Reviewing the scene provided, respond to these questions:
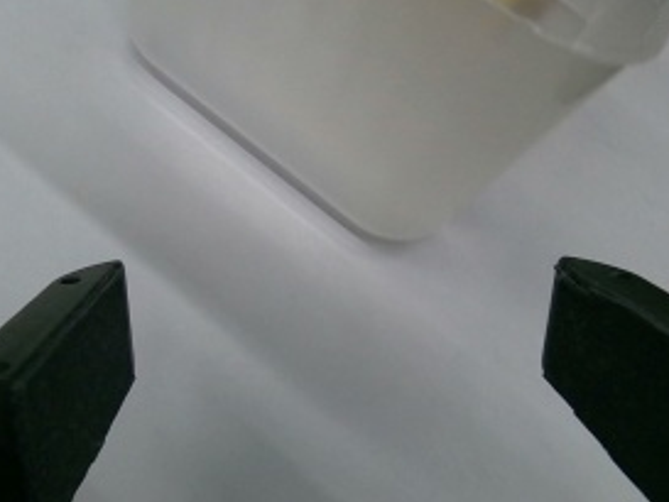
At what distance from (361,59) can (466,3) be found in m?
0.030

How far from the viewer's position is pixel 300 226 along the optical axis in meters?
0.175

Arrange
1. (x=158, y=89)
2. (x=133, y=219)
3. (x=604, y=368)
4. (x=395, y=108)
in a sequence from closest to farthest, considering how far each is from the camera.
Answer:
(x=604, y=368) → (x=395, y=108) → (x=133, y=219) → (x=158, y=89)

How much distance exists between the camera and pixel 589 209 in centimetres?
23.9

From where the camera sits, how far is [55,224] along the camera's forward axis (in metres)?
0.143

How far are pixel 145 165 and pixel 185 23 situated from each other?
1.75 inches

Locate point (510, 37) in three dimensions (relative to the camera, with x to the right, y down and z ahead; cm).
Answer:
(3.4, -4.2, 10.7)

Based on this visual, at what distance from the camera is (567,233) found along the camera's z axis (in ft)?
0.740

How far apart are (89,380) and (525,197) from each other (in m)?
0.195

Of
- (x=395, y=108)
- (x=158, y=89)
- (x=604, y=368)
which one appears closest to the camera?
(x=604, y=368)

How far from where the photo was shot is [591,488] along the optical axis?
168 mm

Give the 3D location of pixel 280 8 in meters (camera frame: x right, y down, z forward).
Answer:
(-0.014, -0.060, 0.131)

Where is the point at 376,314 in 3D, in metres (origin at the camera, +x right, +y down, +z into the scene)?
(0.013, 0.020, 0.169)

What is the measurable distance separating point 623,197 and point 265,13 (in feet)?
0.639

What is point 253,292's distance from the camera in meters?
0.156

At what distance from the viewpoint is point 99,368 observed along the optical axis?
0.079 m

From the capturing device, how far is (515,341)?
186 mm

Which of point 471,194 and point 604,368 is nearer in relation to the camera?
point 604,368

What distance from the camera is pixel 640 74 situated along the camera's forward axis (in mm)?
323

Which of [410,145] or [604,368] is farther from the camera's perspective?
[410,145]

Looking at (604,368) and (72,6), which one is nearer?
(604,368)

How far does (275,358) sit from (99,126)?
0.304 feet

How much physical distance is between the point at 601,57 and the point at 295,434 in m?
0.112
